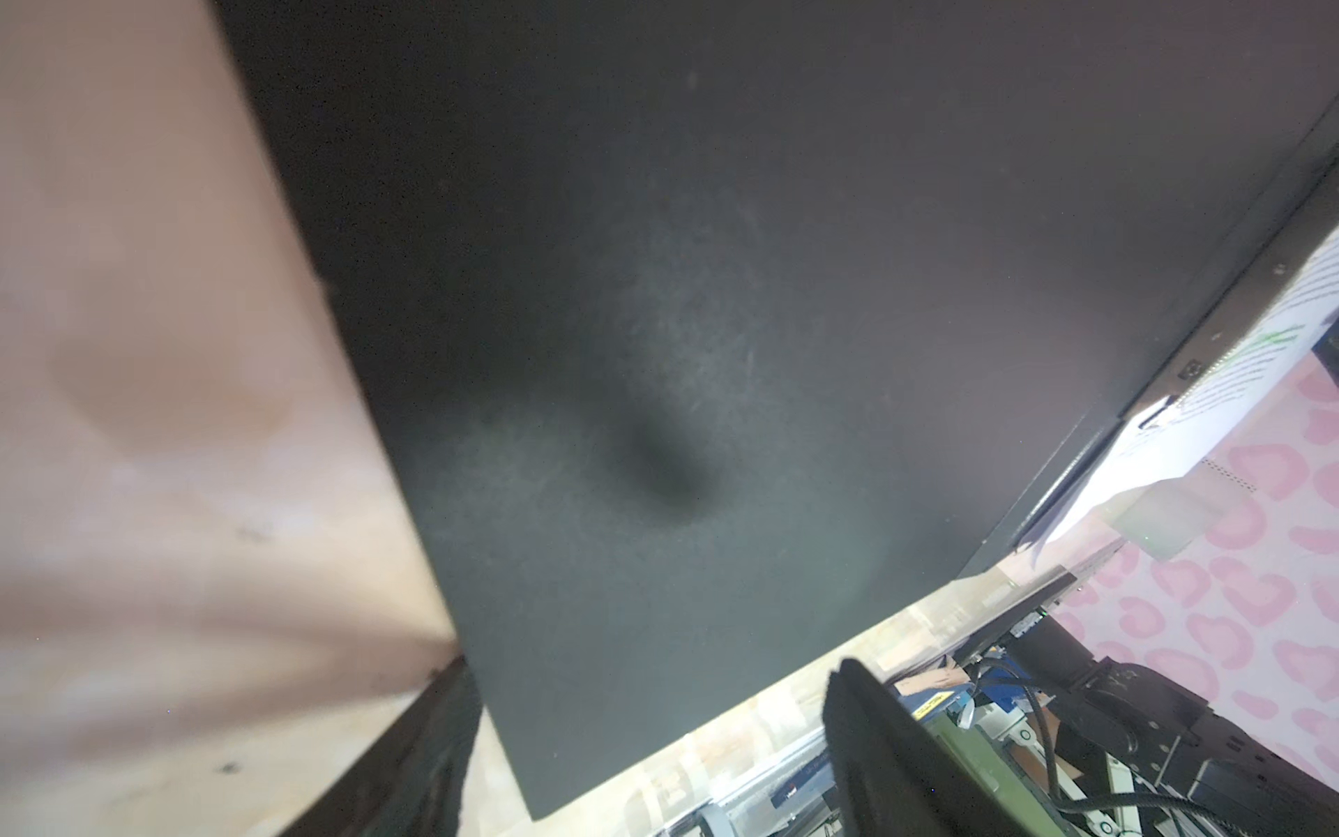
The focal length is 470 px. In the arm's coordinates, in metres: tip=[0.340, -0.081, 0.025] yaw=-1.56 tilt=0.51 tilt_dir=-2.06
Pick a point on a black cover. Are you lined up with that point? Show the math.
Black cover: pixel (724, 253)
Spot straight below the gripper: (615, 614)
Error right in the image ≈ 0.019 m
Error up in the image ≈ 0.075 m
Image right, in the arm's axes = (cos(yaw), sin(yaw)) = (cos(-1.56), sin(-1.56)) = (0.011, -1.000)
Image up, in the arm's axes = (-sin(yaw), cos(yaw)) = (1.000, 0.011)
Move = error right × image right + error up × image up = 0.019 × (0.011, -1.000) + 0.075 × (1.000, 0.011) = (0.075, -0.018) m
Target = tip + move = (0.340, -0.081) + (0.075, -0.018) = (0.415, -0.099) m
Distance to move = √(0.075² + (-0.018)²) = 0.077 m
Lined up (within 0.02 m)? 0.077 ≥ 0.02, so no
